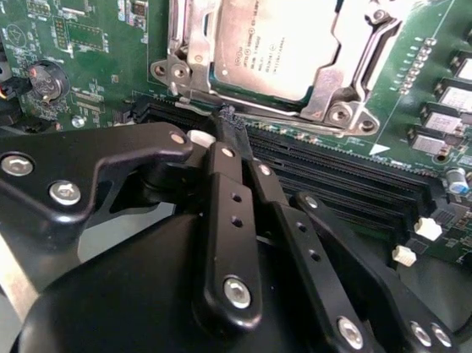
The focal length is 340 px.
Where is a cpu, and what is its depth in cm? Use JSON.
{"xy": [274, 33], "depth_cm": 12.2}
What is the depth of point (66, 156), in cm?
8.2
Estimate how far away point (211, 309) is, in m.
0.060
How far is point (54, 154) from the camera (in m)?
0.082
